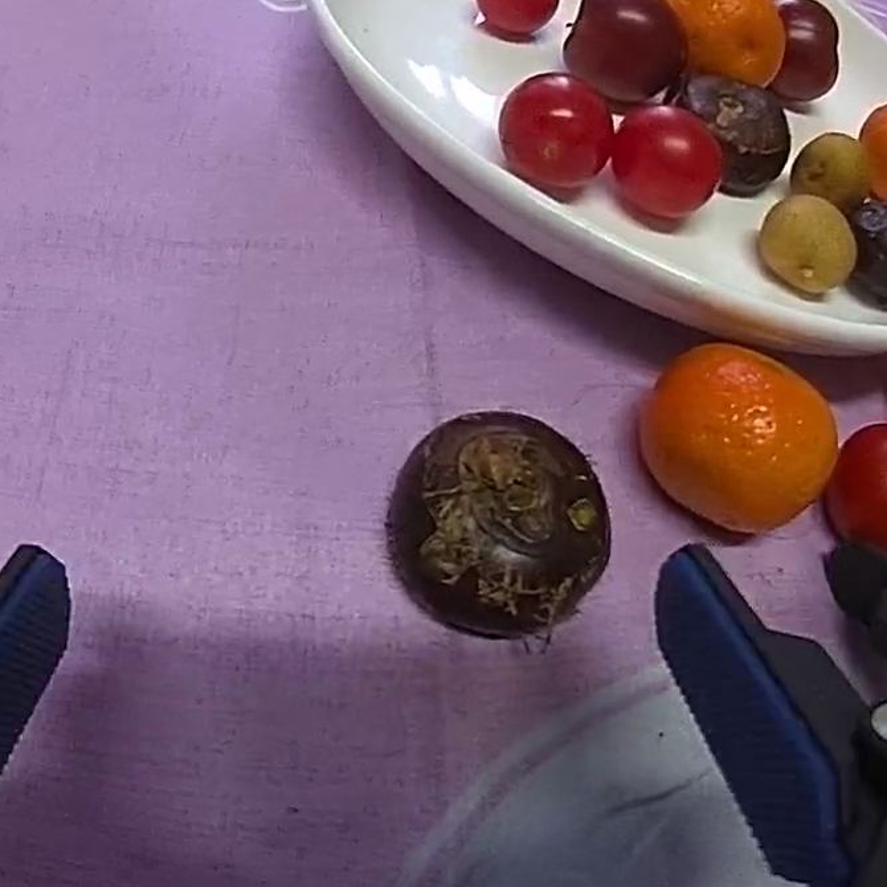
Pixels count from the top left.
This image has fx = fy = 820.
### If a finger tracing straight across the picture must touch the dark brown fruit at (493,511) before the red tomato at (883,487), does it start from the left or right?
Left

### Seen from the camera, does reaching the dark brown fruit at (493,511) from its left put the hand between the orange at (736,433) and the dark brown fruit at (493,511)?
No

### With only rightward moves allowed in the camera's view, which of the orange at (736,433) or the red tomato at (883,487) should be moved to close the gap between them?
The orange

